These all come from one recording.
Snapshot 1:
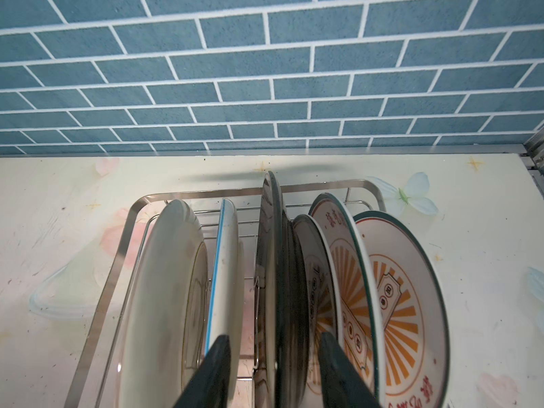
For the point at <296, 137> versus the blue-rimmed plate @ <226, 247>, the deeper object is the point at <296, 137>.
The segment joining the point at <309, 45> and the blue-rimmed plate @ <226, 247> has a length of 0.313 metres.
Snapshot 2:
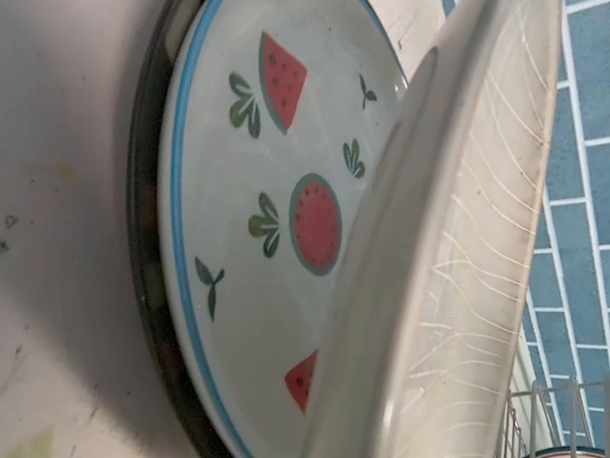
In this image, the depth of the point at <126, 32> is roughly 0.164 metres.
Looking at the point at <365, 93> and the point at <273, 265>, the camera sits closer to the point at <273, 265>.
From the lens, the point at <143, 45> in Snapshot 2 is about 0.169 metres away.
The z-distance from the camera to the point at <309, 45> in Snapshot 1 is 0.335 metres.
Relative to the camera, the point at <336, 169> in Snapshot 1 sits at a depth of 0.431 metres.
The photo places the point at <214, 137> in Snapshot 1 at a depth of 0.486 metres.
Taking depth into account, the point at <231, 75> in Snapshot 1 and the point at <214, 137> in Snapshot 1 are 0.137 metres apart.
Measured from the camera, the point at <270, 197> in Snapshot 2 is 0.194 metres away.
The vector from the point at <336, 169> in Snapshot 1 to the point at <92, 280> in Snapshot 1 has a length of 0.449 metres.
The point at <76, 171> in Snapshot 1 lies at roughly 0.495 metres from the camera.
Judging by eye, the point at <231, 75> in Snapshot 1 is 0.378 metres from the camera.
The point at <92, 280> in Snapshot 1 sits 0.361 metres from the camera.
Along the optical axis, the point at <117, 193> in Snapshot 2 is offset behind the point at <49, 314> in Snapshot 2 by 0.021 metres.
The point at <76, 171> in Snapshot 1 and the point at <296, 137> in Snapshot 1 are 0.476 metres apart.
